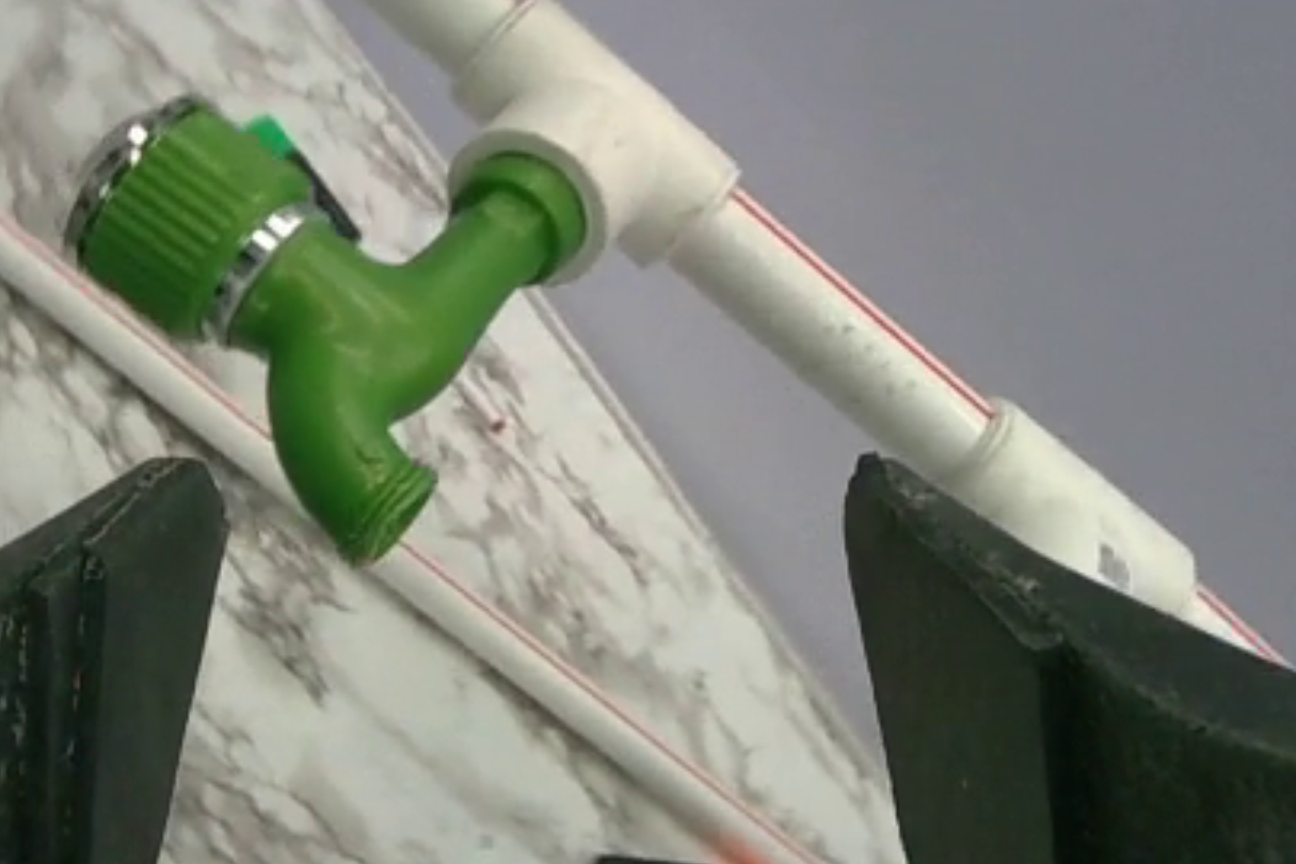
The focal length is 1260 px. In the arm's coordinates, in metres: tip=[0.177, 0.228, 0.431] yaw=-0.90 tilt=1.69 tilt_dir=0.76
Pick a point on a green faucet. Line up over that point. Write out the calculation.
Green faucet: pixel (200, 225)
Where the gripper would land: below the picture
Gap right in the picture ≈ -0.040 m
Gap up in the picture ≈ 0.067 m
Picture right, in the arm's axes = (cos(yaw), sin(yaw)) = (cos(-0.90), sin(-0.90)) = (0.622, -0.783)
Picture up, in the arm's axes = (-sin(yaw), cos(yaw)) = (0.783, 0.622)
Move = gap right × picture right + gap up × picture up = -0.040 × (0.622, -0.783) + 0.067 × (0.783, 0.622) = (0.028, 0.073) m
Goal = tip + move = (0.177, 0.228) + (0.028, 0.073) = (0.205, 0.301) m
Length of the move = √(0.028² + 0.073²) = 0.078 m
Lined up before the move (within 0.02 m)? 0.078 ≥ 0.02, so no
